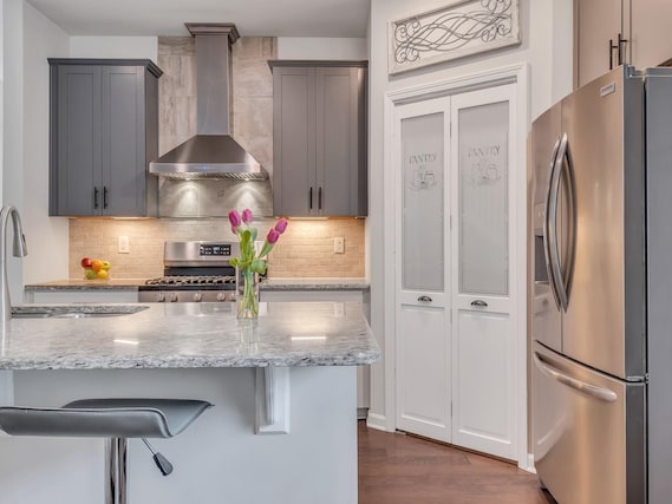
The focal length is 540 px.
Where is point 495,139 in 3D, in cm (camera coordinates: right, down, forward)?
(90, -63, 304)

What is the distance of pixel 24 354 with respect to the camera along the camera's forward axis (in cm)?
127

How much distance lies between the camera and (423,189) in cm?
336

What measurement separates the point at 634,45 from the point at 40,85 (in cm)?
371

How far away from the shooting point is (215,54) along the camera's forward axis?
161 inches

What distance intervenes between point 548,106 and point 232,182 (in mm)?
2430

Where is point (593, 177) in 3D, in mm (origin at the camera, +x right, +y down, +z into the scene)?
(944, -273, 1963)

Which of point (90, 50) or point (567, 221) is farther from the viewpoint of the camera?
point (90, 50)

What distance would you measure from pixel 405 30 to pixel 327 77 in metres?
0.72

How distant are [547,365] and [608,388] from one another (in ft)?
1.59

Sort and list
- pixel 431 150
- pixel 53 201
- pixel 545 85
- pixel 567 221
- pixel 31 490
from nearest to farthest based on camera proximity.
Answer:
pixel 31 490, pixel 567 221, pixel 545 85, pixel 431 150, pixel 53 201

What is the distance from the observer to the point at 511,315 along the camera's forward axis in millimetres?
2920

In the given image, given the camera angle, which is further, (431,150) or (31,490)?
(431,150)

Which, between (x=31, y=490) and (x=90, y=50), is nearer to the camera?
(x=31, y=490)

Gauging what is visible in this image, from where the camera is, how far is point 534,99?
2.86m

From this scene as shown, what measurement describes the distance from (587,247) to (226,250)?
2824 mm

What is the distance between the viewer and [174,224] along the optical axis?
4.30 m

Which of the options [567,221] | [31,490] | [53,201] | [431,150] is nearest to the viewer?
[31,490]

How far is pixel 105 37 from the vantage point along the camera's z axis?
4.27 meters

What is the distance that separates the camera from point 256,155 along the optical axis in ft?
14.0

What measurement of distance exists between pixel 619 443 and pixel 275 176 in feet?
9.25

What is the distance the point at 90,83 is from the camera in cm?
395

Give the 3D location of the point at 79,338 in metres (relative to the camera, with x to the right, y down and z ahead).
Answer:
(-0.69, 0.23, 1.48)
